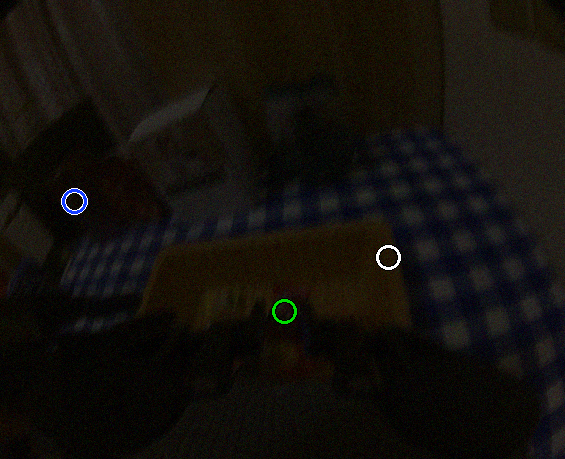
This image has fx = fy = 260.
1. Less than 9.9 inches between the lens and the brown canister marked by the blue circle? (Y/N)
N
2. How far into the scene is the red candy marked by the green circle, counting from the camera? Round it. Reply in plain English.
Depth: 5 inches.
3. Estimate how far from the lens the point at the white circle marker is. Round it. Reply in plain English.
It's 9 inches away.
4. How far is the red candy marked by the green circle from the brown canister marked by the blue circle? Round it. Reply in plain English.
Approximately 19 inches.
